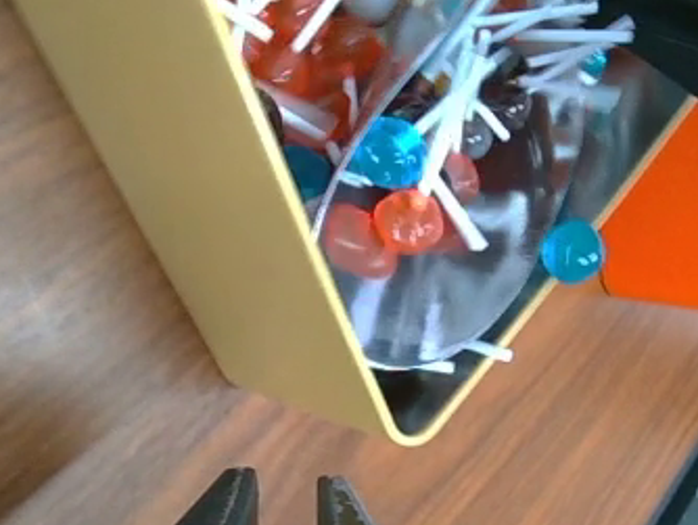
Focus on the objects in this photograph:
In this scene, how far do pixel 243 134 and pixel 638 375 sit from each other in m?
0.30

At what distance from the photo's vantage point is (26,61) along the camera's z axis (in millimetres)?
146

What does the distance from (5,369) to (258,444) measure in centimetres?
7.1

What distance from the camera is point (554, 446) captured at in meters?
0.32

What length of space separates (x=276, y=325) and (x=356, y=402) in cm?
2.1

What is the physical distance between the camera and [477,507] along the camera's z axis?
28.4cm

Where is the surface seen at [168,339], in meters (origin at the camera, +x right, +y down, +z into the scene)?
(-0.039, 0.017, 0.175)

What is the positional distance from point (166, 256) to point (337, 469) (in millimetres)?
88

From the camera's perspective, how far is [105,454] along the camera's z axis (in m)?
0.17

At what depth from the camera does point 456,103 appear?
189mm

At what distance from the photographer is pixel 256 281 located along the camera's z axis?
5.88 inches

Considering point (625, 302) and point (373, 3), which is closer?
point (373, 3)

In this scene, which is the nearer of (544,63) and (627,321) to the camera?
(544,63)

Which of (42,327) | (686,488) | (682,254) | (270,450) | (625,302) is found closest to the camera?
(42,327)

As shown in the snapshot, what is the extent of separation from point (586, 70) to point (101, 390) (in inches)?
5.55

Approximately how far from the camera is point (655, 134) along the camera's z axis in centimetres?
22.7

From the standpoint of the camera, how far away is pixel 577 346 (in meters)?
0.33

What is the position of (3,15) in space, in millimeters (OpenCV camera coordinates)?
(-59, -42, 142)

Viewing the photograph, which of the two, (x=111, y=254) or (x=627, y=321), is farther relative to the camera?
(x=627, y=321)

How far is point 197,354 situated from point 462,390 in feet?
0.20

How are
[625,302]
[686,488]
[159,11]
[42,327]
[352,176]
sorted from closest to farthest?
1. [159,11]
2. [42,327]
3. [352,176]
4. [625,302]
5. [686,488]

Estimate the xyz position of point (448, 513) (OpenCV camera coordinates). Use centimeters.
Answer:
(3.4, 8.5, 26.9)

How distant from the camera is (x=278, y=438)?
0.670 ft
